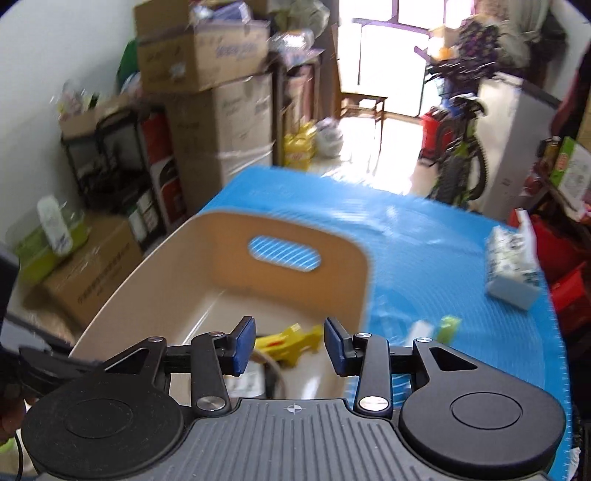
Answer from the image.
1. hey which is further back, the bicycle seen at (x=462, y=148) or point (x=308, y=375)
the bicycle seen at (x=462, y=148)
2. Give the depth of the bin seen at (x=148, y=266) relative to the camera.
24.3 centimeters
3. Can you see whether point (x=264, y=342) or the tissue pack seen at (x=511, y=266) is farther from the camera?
the tissue pack seen at (x=511, y=266)
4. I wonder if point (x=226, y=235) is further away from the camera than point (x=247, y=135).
nope
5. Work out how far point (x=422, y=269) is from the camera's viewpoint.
39.9 centimeters
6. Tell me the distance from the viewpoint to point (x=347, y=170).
166.0 centimeters
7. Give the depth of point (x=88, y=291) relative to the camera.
74.2 centimeters
